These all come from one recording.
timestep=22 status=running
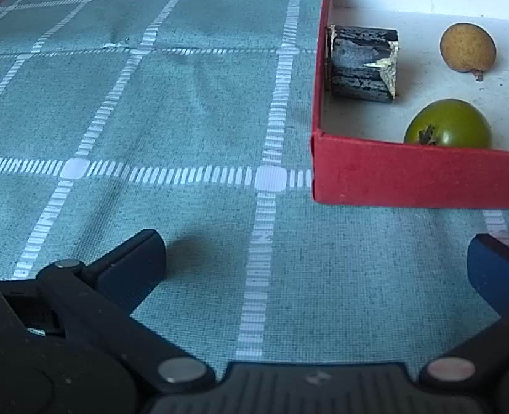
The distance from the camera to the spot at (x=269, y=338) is 14.1 cm.
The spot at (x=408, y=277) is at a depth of 14.9 cm.
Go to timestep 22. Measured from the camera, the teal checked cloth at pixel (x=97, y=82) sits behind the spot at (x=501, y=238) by 9.3 cm.
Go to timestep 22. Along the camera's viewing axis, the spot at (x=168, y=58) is 25.7 cm out.
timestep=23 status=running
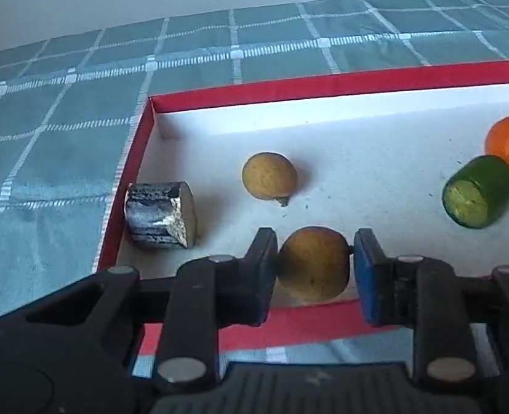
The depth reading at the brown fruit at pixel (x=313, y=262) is 14.7 cm.
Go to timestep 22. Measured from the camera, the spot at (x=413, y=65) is 23.1 cm away.
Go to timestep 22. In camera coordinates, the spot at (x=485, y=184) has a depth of 15.1 cm.
